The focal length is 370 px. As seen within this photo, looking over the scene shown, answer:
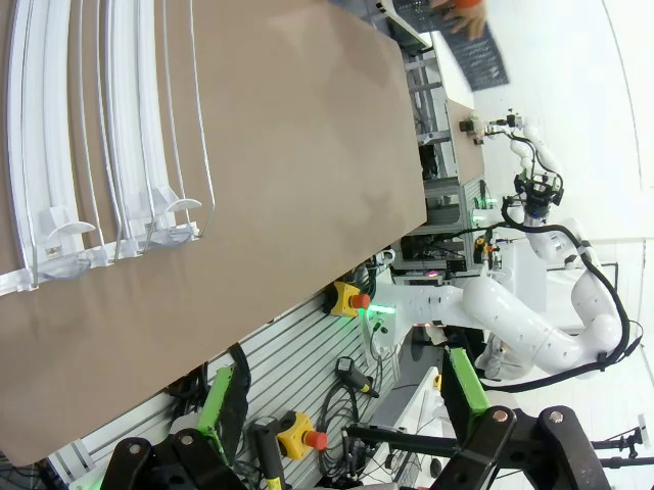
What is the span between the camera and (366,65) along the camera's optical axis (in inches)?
32.84

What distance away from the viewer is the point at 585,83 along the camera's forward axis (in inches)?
120.93

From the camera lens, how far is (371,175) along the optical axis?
0.838 meters

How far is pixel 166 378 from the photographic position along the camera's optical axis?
0.380m

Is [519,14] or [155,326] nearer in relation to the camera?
[155,326]

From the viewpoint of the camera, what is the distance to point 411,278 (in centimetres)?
307.9

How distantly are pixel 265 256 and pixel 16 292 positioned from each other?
0.345 meters

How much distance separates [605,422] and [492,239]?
75.93 inches

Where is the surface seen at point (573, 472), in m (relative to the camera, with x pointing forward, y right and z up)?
(0.071, 0.062, -0.054)

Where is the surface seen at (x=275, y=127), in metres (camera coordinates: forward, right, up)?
(0.551, -0.093, 0.217)

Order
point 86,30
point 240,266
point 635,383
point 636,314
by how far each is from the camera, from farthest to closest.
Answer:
point 636,314, point 635,383, point 240,266, point 86,30

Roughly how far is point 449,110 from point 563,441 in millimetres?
2467

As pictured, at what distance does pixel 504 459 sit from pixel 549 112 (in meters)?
4.423

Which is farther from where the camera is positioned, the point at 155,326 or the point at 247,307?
the point at 247,307

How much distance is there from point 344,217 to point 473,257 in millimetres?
2248

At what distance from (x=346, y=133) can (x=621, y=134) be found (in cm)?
397.3

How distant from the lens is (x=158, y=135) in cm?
36.8

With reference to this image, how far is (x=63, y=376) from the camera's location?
0.905 feet

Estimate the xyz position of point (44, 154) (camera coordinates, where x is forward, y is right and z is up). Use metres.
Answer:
(0.256, -0.268, 0.101)

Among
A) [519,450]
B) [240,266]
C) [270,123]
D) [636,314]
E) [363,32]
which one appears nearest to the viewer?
[519,450]

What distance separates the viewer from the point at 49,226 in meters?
0.264

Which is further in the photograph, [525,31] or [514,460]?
[525,31]

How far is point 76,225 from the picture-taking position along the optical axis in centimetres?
26.4
